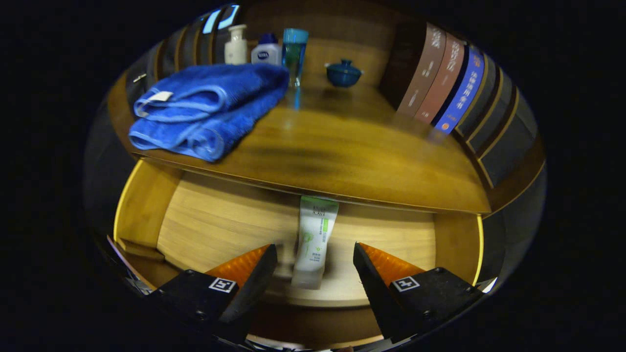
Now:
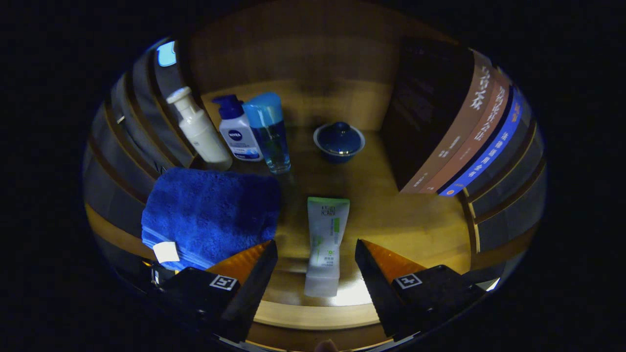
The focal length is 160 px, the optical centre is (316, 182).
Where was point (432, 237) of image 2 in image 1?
[435, 153]
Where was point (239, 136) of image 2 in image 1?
[266, 55]
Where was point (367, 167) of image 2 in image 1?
[366, 98]
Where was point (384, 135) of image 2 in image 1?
[381, 86]
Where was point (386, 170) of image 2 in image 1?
[382, 103]
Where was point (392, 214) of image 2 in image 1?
[391, 124]
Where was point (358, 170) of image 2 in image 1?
[358, 98]
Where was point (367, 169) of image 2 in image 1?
[365, 99]
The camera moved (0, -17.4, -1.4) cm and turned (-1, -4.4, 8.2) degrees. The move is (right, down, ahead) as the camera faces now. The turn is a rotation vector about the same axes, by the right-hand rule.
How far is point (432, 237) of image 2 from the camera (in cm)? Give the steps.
In image 1: (435, 153)
Lens distortion: too large to triangulate
Depth by eye ≈ 18.4 cm
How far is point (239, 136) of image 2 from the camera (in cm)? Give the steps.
In image 1: (266, 55)
Lens distortion: too large to triangulate
Depth by eye ≈ 21.5 cm
